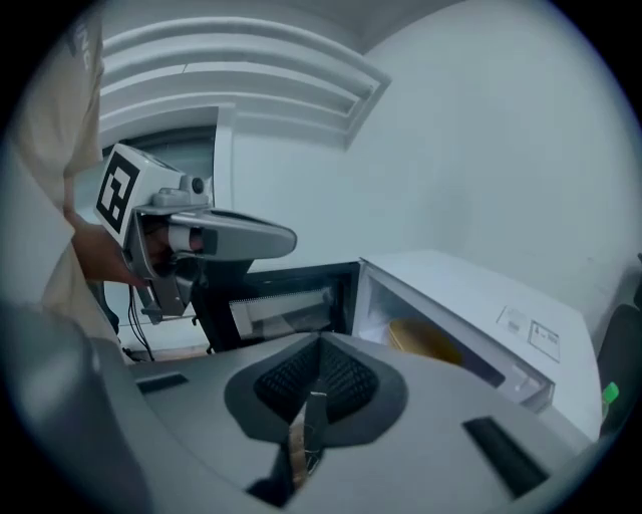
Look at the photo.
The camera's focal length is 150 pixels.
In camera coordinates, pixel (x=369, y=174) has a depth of 40 inches.
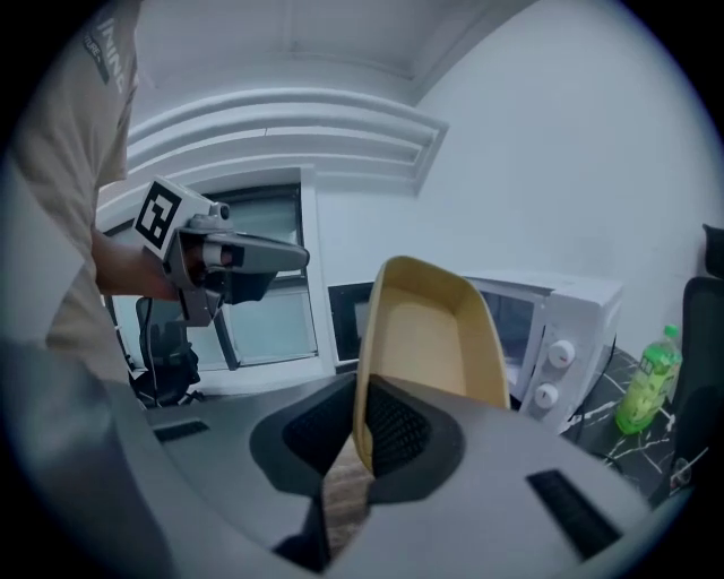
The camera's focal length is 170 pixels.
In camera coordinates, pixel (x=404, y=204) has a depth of 56 inches.
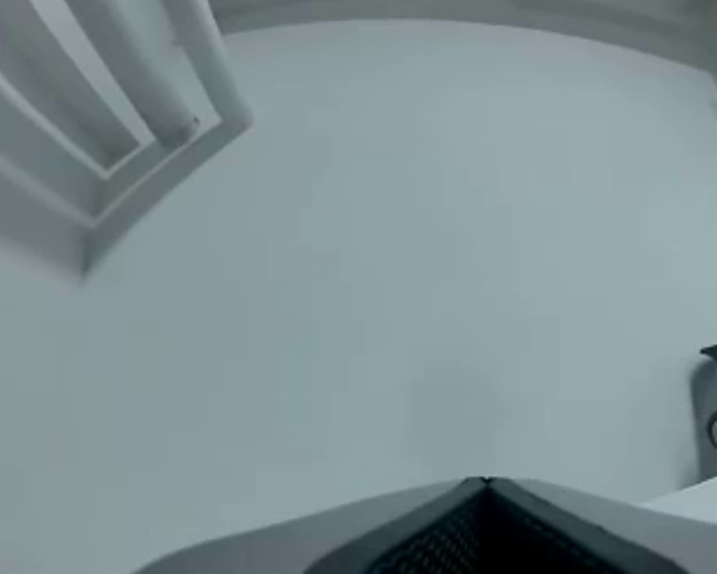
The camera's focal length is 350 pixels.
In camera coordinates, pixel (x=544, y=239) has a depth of 34 inches.
